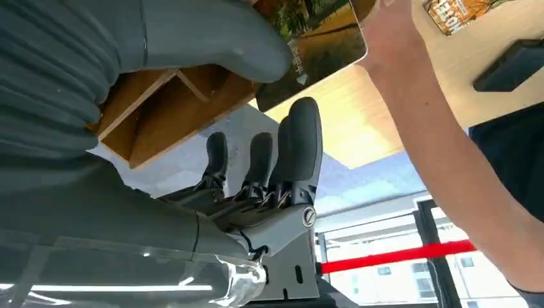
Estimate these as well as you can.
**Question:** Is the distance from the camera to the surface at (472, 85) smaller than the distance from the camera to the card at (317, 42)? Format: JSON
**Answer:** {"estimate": false}

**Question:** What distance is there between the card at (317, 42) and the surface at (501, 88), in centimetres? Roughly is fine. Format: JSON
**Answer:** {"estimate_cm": 36}

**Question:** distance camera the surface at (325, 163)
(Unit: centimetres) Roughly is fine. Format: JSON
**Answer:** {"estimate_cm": 205}

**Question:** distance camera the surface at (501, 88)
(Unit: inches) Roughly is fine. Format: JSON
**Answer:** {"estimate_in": 14}

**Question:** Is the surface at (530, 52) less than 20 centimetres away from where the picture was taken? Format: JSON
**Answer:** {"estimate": false}

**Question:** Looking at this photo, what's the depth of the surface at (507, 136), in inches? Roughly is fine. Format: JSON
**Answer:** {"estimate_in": 20}

